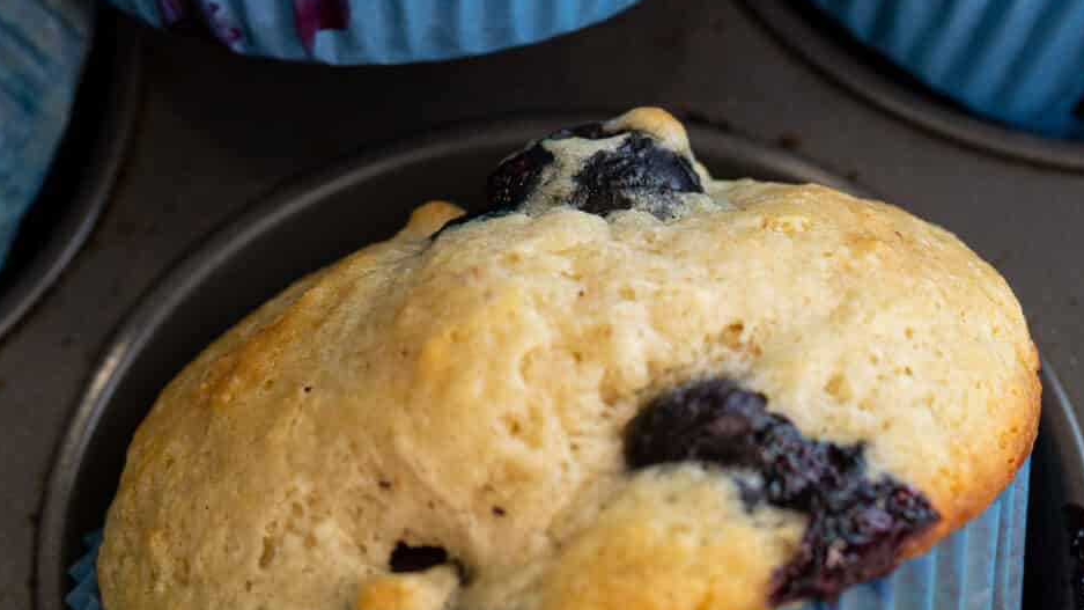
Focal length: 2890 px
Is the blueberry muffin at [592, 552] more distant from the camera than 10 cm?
yes
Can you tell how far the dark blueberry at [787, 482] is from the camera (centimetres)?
18.6 cm from the camera.
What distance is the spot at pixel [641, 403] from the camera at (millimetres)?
It's about 192 mm away.
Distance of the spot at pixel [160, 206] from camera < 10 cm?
no
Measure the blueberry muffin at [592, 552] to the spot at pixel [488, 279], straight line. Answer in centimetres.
My estimate is 2.1 cm.
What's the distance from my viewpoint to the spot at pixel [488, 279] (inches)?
7.7 in, roughly.
